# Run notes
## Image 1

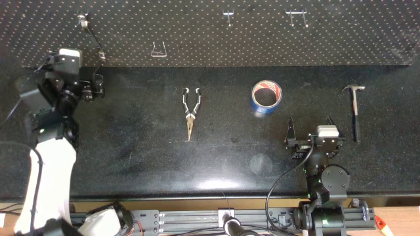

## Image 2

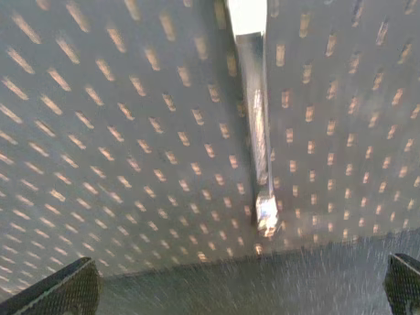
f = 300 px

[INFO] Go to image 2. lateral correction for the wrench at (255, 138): right by 6 mm
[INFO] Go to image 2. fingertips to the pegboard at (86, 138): left by 100 mm, up by 8 mm, forward by 96 mm
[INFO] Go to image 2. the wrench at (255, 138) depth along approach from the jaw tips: 107 mm
